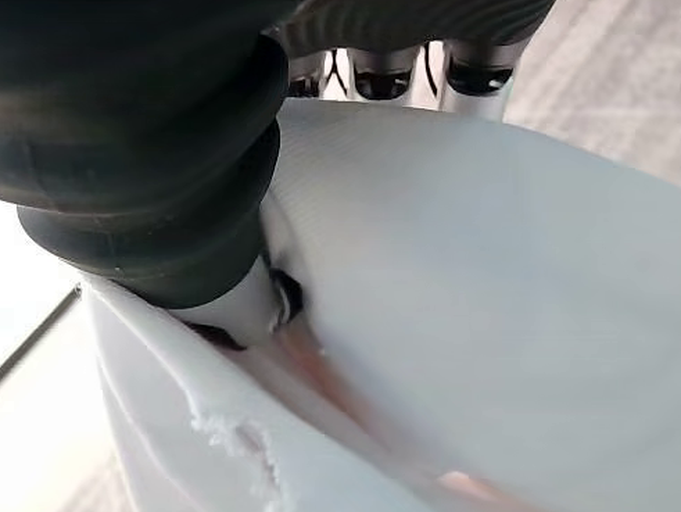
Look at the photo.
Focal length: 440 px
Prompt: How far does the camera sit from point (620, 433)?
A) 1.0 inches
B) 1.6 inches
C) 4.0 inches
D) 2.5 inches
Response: C

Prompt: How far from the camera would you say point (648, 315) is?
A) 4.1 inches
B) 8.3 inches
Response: A

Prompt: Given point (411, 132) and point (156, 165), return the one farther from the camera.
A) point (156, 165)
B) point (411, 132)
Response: B

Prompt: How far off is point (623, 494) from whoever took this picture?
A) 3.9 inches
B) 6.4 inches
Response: A

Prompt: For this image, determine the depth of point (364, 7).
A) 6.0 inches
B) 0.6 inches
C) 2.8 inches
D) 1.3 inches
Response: C

